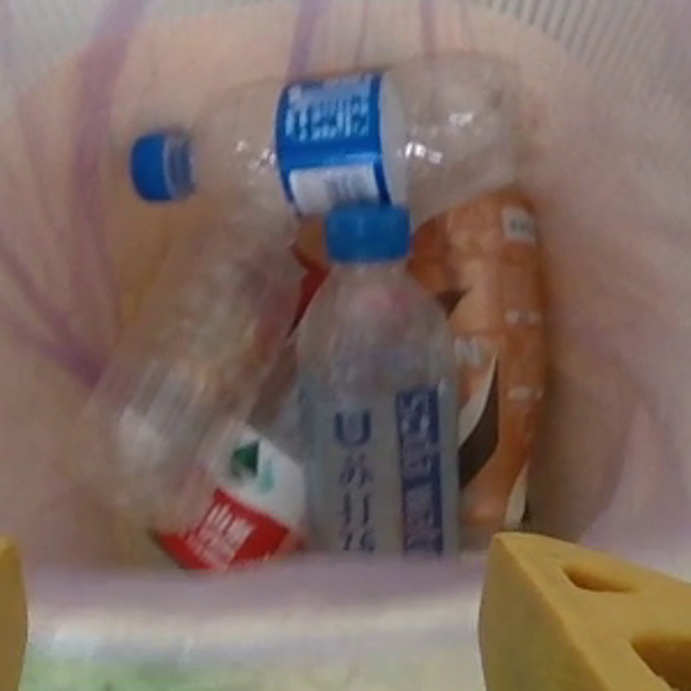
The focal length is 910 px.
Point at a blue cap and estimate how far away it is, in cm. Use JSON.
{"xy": [362, 231], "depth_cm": 33.5}
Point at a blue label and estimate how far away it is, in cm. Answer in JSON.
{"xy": [328, 118], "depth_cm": 35.0}
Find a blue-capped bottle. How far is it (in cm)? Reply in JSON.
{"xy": [378, 360], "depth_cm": 33.1}
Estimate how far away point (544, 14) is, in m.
0.324
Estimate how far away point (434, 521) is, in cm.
33.7
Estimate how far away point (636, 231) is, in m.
0.297
